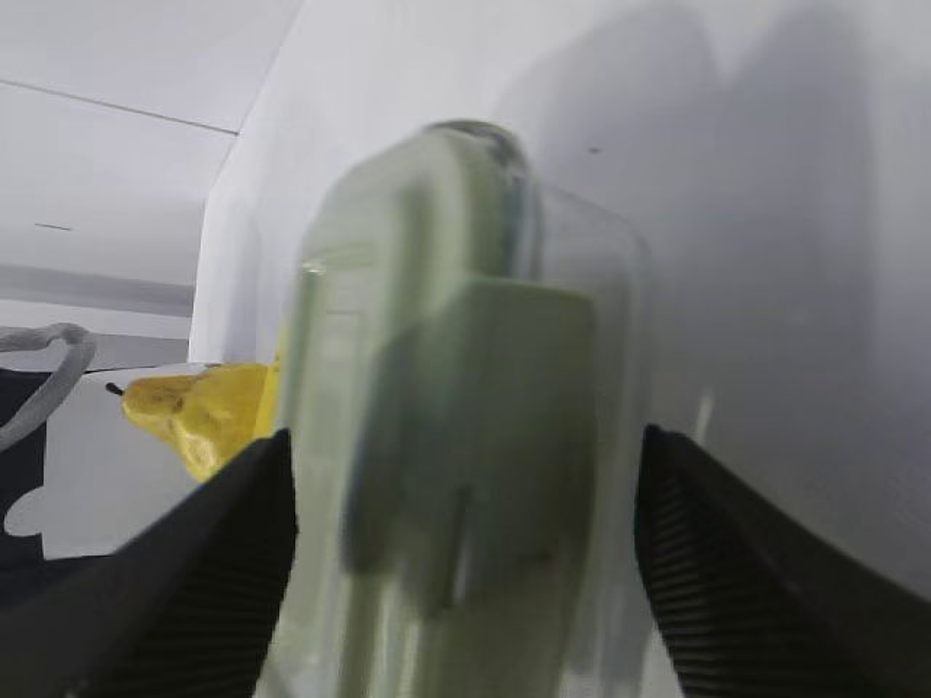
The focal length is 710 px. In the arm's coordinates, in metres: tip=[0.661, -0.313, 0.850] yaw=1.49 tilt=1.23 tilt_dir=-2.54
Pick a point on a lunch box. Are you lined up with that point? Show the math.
Lunch box: pixel (466, 362)
Where the gripper would land if lowered straight down: (461, 471)
Offset right in the image ≈ 0.013 m
Offset up in the image ≈ 0.015 m
Image right, in the arm's axes = (cos(yaw), sin(yaw)) = (cos(1.49), sin(1.49)) = (0.081, 0.997)
Image up, in the arm's axes = (-sin(yaw), cos(yaw)) = (-0.997, 0.081)
Move = offset right · image right + offset up · image up = 0.013 · (0.081, 0.997) + 0.015 · (-0.997, 0.081) = (-0.014, 0.014) m
Target = tip + move = (0.661, -0.313) + (-0.014, 0.014) = (0.647, -0.299) m
Distance to move = √((-0.014)² + 0.014²) = 0.01980 m
Lined up (within 0.02 m)? 0.01980 < 0.02, so yes
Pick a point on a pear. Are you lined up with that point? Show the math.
Pear: pixel (197, 406)
Where the gripper would land if lowered straight down: (461, 471)
Offset right in the image ≈ -0.276 m
Offset up in the image ≈ 0.082 m
Image right, in the arm's axes = (cos(yaw), sin(yaw)) = (cos(1.49), sin(1.49)) = (0.081, 0.997)
Image up, in the arm's axes = (-sin(yaw), cos(yaw)) = (-0.997, 0.081)
Move = offset right · image right + offset up · image up = -0.276 · (0.081, 0.997) + 0.082 · (-0.997, 0.081) = (-0.104, -0.269) m
Target = tip + move = (0.661, -0.313) + (-0.104, -0.269) = (0.557, -0.582) m
Distance to move = √((-0.104)² + (-0.269)²) = 0.288 m
Lined up (within 0.02 m)? 0.288 ≥ 0.02, so no
